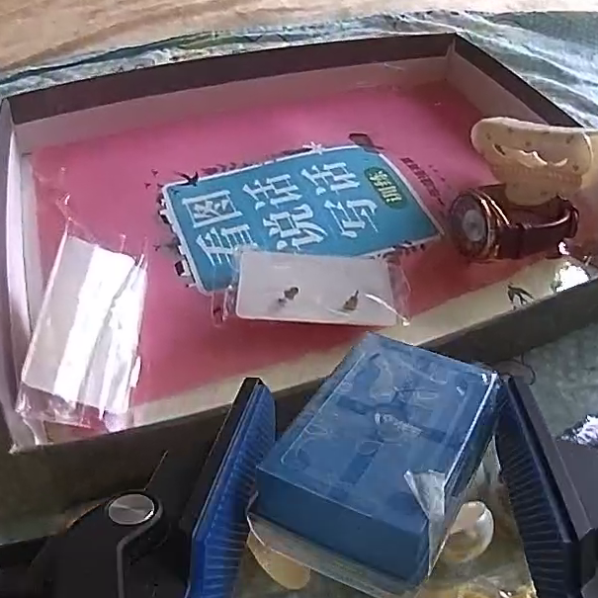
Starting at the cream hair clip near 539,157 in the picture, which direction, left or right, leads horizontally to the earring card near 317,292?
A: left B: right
A

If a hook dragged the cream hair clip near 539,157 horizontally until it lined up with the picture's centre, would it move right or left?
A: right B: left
B

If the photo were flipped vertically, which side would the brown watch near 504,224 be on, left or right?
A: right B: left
A

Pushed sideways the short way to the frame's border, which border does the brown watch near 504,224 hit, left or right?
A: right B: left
A

